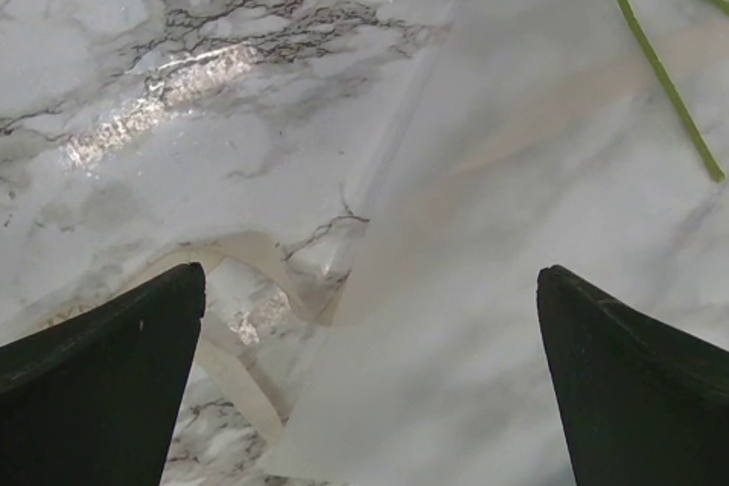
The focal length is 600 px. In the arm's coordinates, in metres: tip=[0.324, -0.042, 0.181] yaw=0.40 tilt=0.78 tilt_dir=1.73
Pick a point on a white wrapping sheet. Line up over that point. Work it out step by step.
White wrapping sheet: at (547, 154)
Spot straight below the gripper: (310, 202)
Offset right in the image ≈ 0.132 m
Offset up in the image ≈ 0.022 m
Image right, in the arm's axes = (cos(yaw), sin(yaw)) = (cos(0.40), sin(0.40)) = (0.921, 0.389)
Image up, in the arm's axes = (-sin(yaw), cos(yaw)) = (-0.389, 0.921)
Move = offset right · image right + offset up · image up = 0.132 · (0.921, 0.389) + 0.022 · (-0.389, 0.921) = (0.113, 0.072) m
Target = tip + move = (0.324, -0.042) + (0.113, 0.072) = (0.437, 0.030) m
Length of the move = √(0.113² + 0.072²) = 0.134 m
Lined up before moving (within 0.02 m)? 0.134 ≥ 0.02, so no
